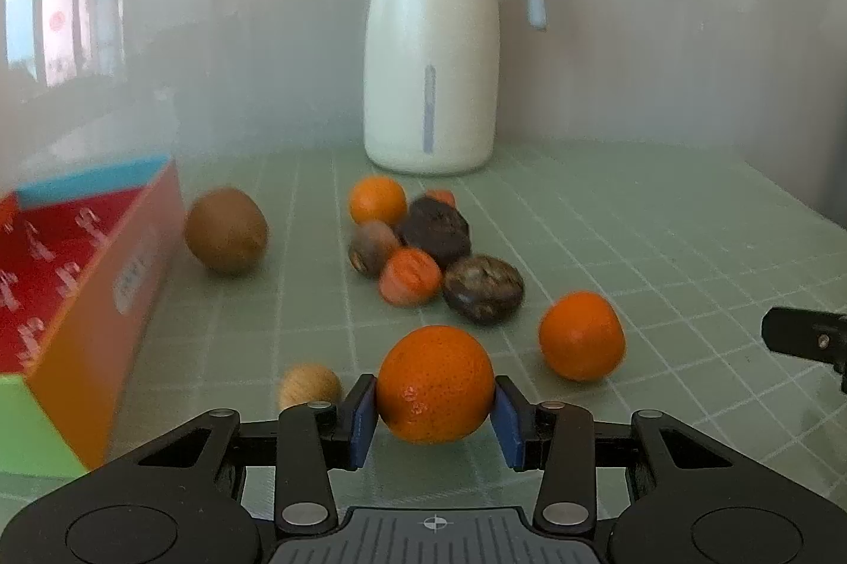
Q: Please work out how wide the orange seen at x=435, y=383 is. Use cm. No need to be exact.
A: It's about 4 centimeters across.
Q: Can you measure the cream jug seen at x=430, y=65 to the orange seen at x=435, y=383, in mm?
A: About 300 millimeters apart.
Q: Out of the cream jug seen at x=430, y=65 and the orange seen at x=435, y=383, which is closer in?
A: Going with the orange.
